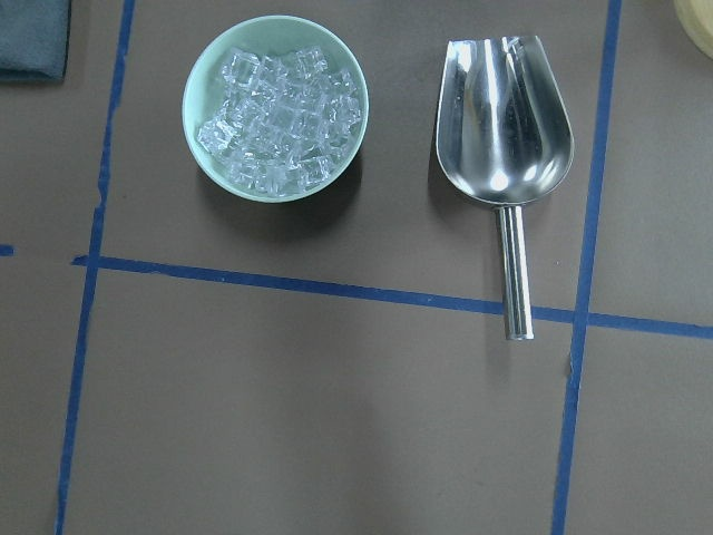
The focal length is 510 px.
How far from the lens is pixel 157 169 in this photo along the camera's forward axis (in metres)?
0.432

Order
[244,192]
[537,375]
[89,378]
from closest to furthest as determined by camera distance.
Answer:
1. [244,192]
2. [537,375]
3. [89,378]

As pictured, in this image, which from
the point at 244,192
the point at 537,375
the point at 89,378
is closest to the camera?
the point at 244,192

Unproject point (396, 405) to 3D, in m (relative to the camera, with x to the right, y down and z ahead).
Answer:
(0.030, 0.111, 0.411)

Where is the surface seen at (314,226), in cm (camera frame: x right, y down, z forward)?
(-3.5, -3.2, 42.1)

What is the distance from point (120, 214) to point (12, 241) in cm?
9.8

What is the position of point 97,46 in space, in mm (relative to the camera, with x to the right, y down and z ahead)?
(-223, -188, 439)

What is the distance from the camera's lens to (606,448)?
39.8cm

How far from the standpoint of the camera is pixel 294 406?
1.367 feet

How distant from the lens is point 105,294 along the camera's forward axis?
1.416 ft

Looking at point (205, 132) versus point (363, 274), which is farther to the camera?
point (363, 274)

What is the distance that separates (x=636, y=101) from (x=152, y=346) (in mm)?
437

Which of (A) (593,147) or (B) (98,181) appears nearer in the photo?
(A) (593,147)

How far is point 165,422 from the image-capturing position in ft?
1.392

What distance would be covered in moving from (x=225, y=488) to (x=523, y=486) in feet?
0.778

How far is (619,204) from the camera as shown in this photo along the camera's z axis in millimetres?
403

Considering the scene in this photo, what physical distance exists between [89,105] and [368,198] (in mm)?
251

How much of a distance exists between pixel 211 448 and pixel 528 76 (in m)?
0.385

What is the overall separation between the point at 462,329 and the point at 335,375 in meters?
0.108

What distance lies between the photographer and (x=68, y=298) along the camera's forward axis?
43.4cm

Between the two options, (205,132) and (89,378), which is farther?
(89,378)

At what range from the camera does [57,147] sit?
1.440 ft

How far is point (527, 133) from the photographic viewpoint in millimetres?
386
